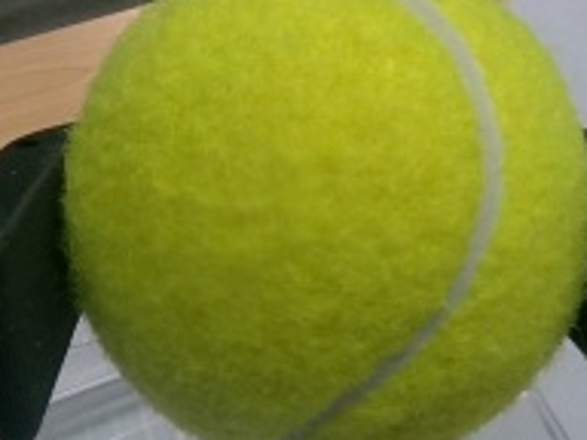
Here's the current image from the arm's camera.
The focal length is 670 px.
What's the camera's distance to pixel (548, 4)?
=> 37.7 cm
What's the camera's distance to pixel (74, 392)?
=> 24.4 cm
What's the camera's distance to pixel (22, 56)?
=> 38.4 cm
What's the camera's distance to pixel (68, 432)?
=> 23.5 cm
